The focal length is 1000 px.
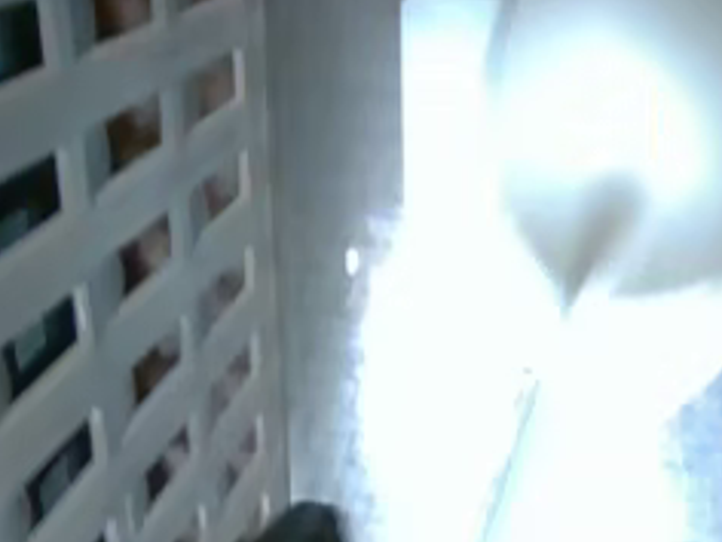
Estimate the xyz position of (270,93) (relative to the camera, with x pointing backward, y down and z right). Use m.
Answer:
(-0.141, -0.025, -0.012)

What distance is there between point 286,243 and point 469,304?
0.028 metres

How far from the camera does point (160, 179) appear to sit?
0.114 metres

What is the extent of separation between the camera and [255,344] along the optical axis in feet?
0.483

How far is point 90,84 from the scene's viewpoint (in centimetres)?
9.9

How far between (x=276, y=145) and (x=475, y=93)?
30 millimetres

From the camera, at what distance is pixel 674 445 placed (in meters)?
0.151

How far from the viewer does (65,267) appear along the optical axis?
9.8 cm

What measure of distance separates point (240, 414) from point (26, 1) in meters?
0.070

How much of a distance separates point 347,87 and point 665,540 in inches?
3.51

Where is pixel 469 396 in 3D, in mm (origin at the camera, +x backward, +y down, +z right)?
(-154, 19, 17)

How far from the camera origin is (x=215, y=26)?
124 millimetres

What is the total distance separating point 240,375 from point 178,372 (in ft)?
0.065

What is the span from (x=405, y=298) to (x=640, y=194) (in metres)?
0.040

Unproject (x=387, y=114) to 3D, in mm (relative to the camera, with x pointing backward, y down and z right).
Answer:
(-139, -22, 4)

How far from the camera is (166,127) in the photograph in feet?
0.377

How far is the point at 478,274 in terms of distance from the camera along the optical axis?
0.145 meters

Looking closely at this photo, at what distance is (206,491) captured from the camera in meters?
0.135
